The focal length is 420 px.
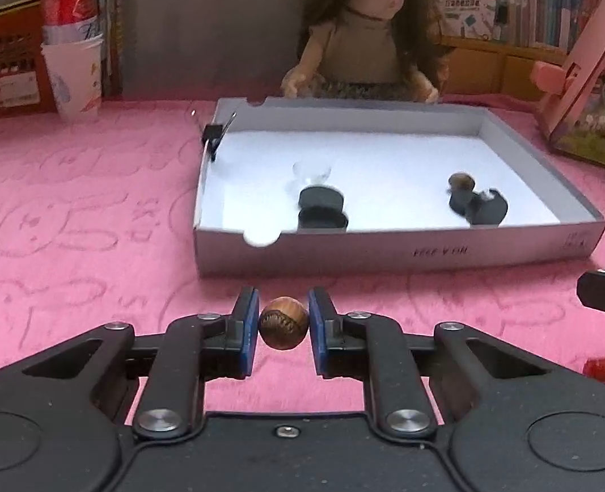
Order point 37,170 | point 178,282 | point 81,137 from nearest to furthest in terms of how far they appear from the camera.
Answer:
1. point 178,282
2. point 37,170
3. point 81,137

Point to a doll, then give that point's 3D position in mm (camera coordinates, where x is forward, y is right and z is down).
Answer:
[371,25], at (431, 81, -248)

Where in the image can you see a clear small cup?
(313, 173)

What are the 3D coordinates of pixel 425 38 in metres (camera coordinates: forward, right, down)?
(0.454, 0.152, -0.247)

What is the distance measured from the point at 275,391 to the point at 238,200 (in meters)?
0.161

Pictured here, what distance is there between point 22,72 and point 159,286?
1.361 feet

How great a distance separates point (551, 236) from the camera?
0.264 metres

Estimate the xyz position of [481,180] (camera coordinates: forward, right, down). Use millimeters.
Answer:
(372, 170, -58)

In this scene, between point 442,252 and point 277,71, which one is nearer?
point 442,252

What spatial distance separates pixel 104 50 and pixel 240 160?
27.8 centimetres

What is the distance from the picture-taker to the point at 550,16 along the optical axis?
54.9 centimetres

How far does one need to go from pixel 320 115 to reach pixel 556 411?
402 millimetres

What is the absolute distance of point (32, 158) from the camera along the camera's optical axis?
1.173 ft

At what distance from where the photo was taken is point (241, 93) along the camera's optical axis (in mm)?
515

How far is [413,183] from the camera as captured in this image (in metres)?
0.358

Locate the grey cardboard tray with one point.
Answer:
(402, 249)

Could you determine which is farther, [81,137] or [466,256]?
[81,137]

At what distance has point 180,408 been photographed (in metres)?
0.066

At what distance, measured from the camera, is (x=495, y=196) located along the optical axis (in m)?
0.288

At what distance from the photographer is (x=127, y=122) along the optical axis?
434 millimetres

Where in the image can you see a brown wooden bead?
(283,331)
